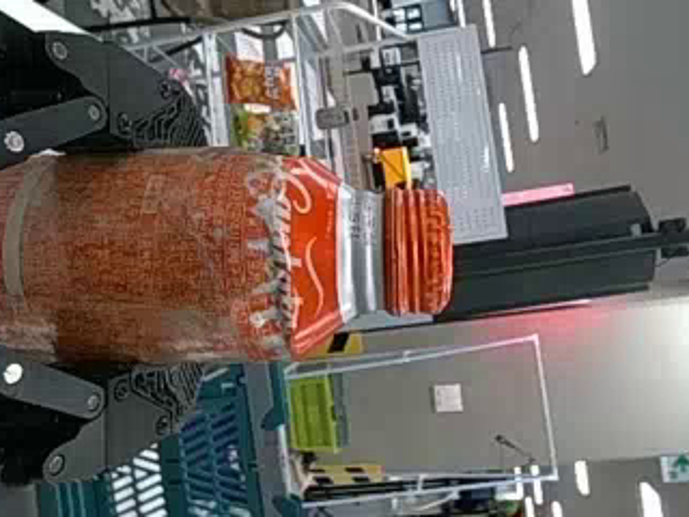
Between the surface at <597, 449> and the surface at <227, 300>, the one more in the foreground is the surface at <227, 300>.
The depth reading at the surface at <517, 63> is 6.1 meters.
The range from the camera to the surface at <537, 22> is 5.3 meters.
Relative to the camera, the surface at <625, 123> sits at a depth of 3.3 meters.
